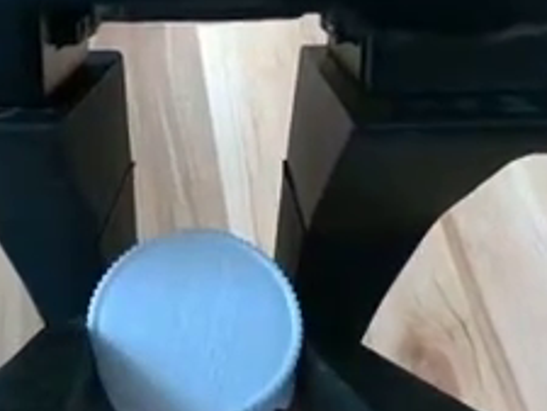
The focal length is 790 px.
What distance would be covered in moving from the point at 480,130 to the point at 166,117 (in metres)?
0.28

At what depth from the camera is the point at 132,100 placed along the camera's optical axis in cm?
37.4

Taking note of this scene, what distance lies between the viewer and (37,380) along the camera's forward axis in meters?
0.08

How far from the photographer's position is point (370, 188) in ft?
0.35

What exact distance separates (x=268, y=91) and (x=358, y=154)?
287mm

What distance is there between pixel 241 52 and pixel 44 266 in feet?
1.01

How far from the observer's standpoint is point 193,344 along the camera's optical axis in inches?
3.66

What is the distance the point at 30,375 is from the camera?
79 millimetres

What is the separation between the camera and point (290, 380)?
94mm

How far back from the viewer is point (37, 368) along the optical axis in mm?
81

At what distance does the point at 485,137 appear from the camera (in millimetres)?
102

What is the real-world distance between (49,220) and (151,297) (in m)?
0.02

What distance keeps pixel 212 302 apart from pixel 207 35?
0.33m

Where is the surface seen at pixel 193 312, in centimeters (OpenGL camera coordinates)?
(-1.0, -1.3, -9.5)

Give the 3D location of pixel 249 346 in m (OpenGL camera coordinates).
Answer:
(-0.003, -0.017, -0.093)

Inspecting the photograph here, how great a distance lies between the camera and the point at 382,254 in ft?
0.39

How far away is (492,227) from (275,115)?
0.349 ft

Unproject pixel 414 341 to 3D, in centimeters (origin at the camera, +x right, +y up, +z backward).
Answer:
(5.2, -5.2, -31.4)
